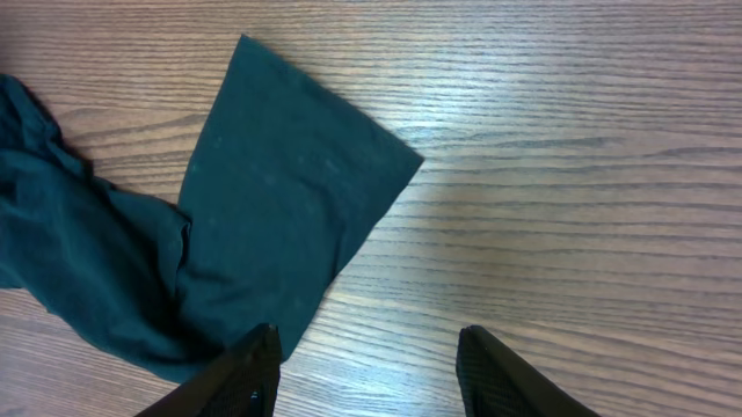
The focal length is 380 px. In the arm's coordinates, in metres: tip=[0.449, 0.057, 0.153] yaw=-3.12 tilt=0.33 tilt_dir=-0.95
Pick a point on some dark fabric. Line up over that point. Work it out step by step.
Dark fabric: pixel (164, 277)
Going straight down, the gripper lands at: (414, 223)
Gap right in the image ~ -0.186 m
Gap up in the image ~ -0.049 m
Image right, in the arm's axes = (cos(yaw), sin(yaw)) = (cos(-3.12), sin(-3.12)) = (-1.000, -0.022)
Image up, in the arm's axes = (-sin(yaw), cos(yaw)) = (0.022, -1.000)
Move = gap right * image right + gap up * image up = -0.186 * (-1.000, -0.022) + (-0.049) * (0.022, -1.000) = (0.185, 0.053) m
Target = tip + move = (0.449, 0.057) + (0.185, 0.053) = (0.634, 0.110) m
Distance to move = sqrt(0.185**2 + 0.053**2) = 0.192 m
Lined up before the move (within 0.02 m)? 0.192 >= 0.02, so no
